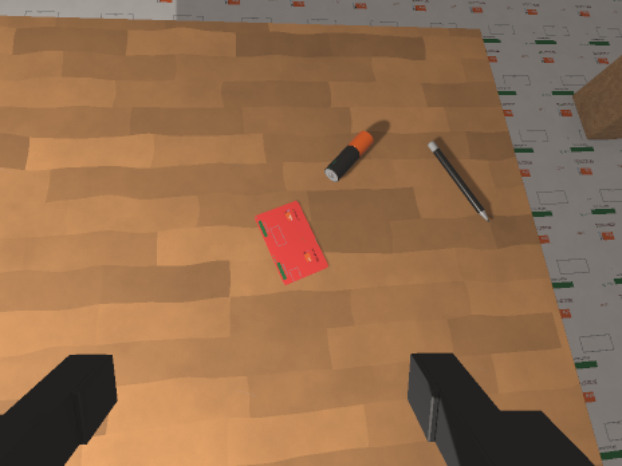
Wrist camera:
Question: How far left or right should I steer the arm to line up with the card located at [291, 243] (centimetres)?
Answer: Right 1.1 centimetres.

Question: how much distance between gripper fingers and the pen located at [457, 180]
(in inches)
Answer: 16.0 inches.

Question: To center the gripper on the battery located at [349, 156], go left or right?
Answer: Right.

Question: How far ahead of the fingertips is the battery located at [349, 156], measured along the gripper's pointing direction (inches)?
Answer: 12.9 inches.

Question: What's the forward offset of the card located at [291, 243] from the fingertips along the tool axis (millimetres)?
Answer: 288 millimetres.

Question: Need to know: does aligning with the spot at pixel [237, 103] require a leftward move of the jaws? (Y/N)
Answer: Y.

